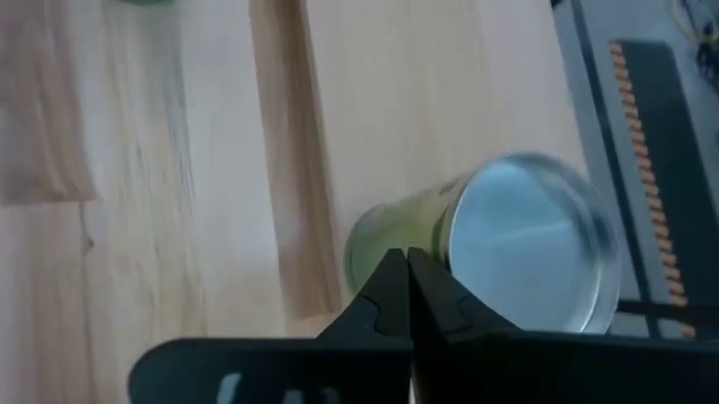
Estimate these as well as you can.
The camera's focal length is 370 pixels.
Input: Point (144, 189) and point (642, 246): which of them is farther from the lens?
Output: Of point (144, 189) and point (642, 246), the one sitting further away is point (642, 246).
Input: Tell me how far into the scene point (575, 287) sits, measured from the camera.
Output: The camera's distance to point (575, 287) comes out to 12.8 cm.
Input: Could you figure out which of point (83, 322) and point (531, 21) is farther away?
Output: Of point (83, 322) and point (531, 21), the more distant from the viewpoint is point (531, 21).
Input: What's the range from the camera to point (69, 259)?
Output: Point (69, 259) sits 18.5 cm from the camera.
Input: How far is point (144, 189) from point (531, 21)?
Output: As the crow flies, point (144, 189) to point (531, 21) is 29.3 cm.
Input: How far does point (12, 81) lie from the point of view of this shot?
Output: Relative to the camera, point (12, 81) sits at a depth of 18.9 cm.
